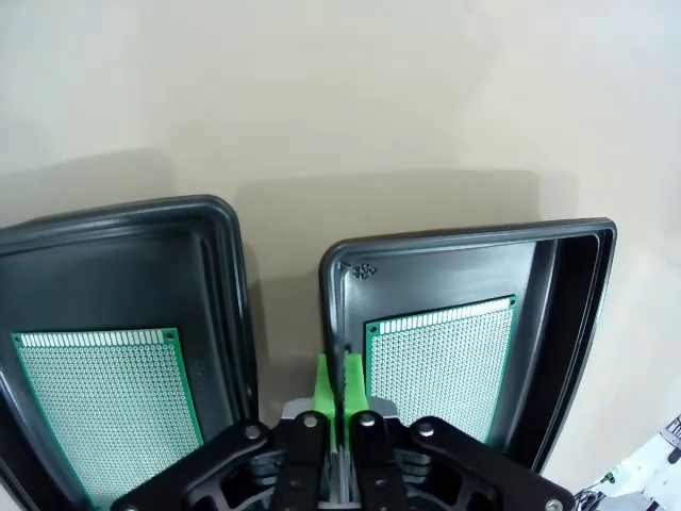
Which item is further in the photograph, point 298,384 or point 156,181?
point 298,384

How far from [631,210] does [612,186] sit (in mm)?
32

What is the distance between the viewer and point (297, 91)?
127mm

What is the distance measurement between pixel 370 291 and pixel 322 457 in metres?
0.068

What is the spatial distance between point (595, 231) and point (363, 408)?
0.116 m

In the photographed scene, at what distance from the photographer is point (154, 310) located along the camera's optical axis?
13.3 cm

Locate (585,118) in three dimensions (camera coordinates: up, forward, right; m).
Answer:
(0.076, 0.165, 0.131)

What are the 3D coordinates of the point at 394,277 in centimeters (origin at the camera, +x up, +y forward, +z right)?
(-0.6, 14.6, 2.1)

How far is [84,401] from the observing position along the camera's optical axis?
136mm

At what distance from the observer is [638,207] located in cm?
19.9

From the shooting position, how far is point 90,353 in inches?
5.14

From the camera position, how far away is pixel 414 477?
0.321ft

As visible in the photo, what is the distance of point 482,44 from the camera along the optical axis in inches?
5.44

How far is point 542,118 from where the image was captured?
0.157 m

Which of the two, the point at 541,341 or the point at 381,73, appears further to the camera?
the point at 541,341

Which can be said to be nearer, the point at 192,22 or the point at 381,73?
the point at 192,22

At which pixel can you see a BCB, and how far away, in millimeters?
(108, 410), 140 millimeters

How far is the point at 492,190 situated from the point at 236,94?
11.4 centimetres
